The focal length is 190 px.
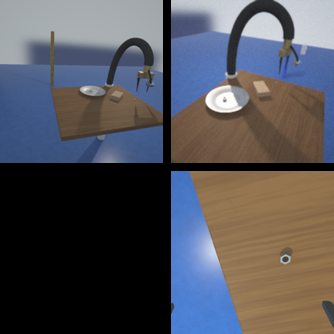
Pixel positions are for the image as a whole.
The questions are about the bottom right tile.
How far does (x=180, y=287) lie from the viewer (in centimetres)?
104.5

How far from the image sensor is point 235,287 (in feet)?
0.663

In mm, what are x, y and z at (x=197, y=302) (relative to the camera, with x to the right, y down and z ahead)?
(-322, 295, 1098)

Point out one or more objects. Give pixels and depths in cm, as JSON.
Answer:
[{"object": "nut", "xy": [286, 260], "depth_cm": 18.7}]

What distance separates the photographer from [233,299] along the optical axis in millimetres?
209

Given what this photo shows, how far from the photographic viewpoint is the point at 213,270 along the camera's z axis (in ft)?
3.295

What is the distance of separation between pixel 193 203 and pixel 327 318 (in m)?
0.771

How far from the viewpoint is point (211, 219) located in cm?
16.8

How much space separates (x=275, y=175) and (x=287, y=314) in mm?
152

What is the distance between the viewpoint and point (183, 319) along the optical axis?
1.150 meters

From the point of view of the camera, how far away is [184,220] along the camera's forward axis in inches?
34.50

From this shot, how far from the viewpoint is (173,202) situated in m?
0.838

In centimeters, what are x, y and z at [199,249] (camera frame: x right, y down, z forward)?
(-26.7, -1.2, 94.7)
